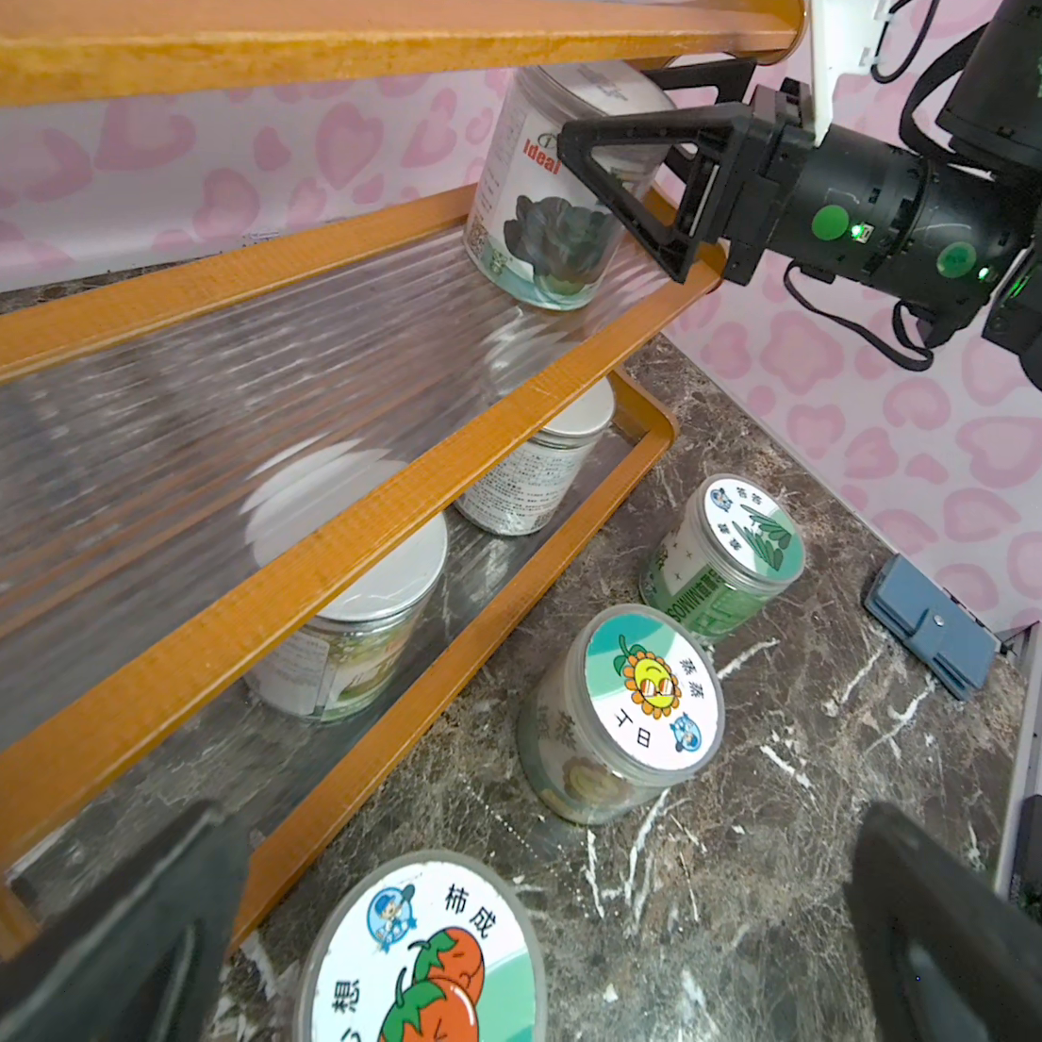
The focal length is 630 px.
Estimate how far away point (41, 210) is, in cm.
42.9
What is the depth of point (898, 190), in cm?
26.6
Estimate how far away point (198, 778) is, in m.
0.293
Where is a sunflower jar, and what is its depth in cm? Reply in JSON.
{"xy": [621, 721], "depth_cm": 29.9}
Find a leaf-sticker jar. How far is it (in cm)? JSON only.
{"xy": [728, 560], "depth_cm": 39.8}
